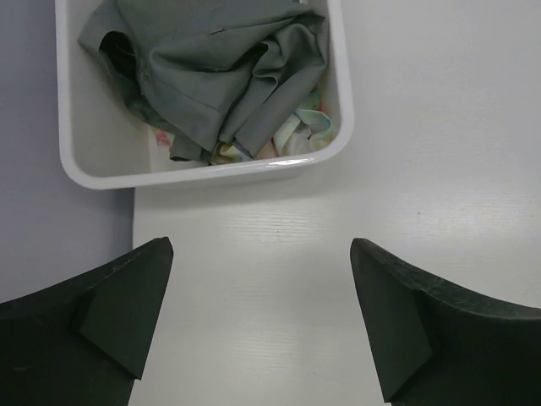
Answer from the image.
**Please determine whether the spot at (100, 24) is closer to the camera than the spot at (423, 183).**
Yes

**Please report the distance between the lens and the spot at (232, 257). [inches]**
Around 17.9 inches.

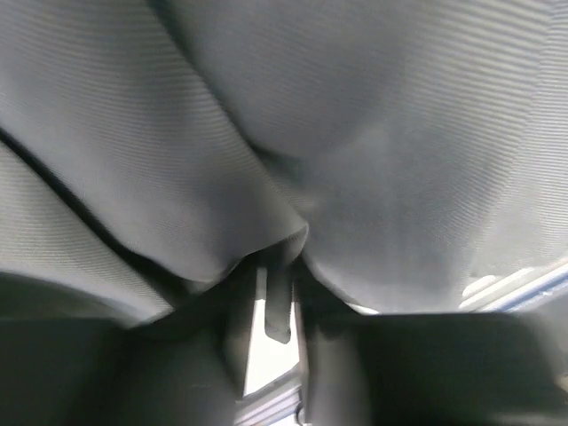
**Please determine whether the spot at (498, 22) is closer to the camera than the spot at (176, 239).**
Yes

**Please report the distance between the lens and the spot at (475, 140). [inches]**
Around 3.4 inches.

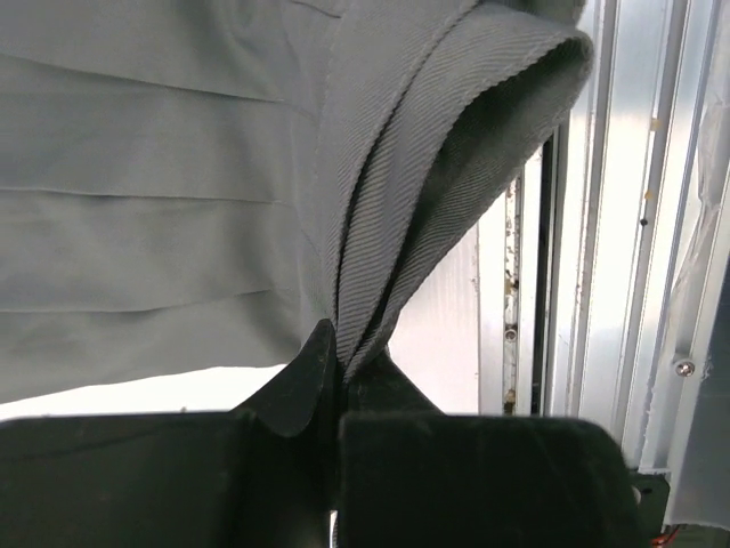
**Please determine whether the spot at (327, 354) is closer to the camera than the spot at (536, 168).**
Yes

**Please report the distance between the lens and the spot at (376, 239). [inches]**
Around 3.9 inches.

